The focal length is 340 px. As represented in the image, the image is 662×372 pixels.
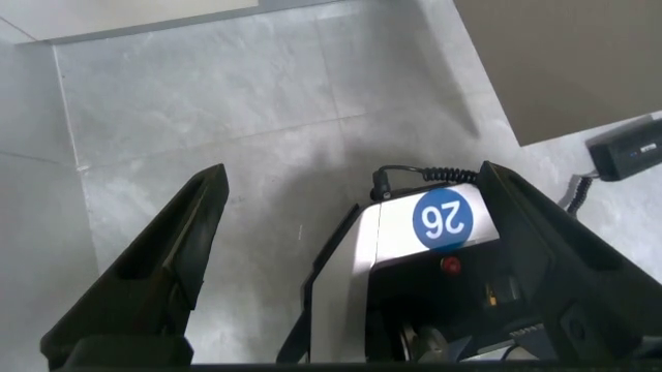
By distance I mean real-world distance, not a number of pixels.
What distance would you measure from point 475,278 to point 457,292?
36 millimetres

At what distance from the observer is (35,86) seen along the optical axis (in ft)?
1.951

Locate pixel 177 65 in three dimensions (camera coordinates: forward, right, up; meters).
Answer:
(0.734, -0.334, 0.273)

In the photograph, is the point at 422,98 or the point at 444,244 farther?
the point at 422,98

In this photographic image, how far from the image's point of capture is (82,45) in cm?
69.3

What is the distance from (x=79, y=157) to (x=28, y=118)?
0.123 metres

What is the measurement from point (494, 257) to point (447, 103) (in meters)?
0.425

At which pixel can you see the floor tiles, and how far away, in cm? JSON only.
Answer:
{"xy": [259, 93], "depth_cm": 75.2}

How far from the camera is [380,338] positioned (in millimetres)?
489

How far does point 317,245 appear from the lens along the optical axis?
753 millimetres

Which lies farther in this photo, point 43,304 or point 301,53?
point 301,53

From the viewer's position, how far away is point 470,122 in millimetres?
809

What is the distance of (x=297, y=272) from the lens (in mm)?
753

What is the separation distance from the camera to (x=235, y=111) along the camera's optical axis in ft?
2.443

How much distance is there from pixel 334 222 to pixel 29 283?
54.0 cm

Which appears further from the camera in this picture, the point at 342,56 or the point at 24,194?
the point at 342,56

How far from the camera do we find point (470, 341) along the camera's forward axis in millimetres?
483

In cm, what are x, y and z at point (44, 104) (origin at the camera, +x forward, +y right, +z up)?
(61.0, -52.1, 15.7)
